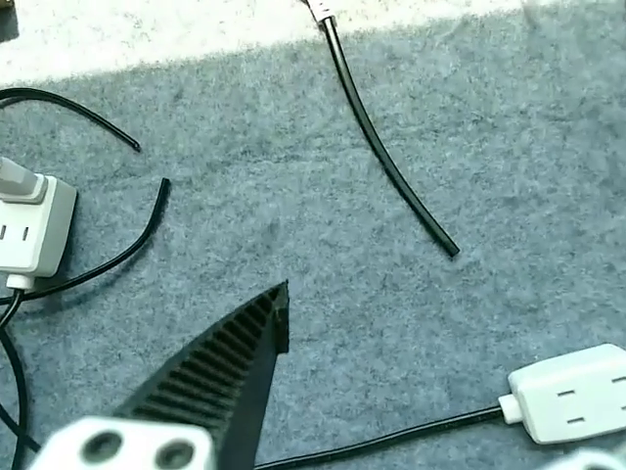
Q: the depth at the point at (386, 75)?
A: 21 centimetres from the camera.
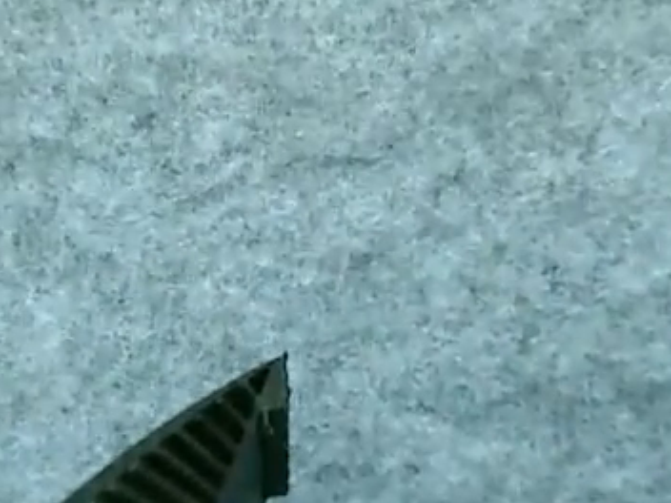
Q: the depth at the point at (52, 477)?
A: 14 centimetres from the camera.
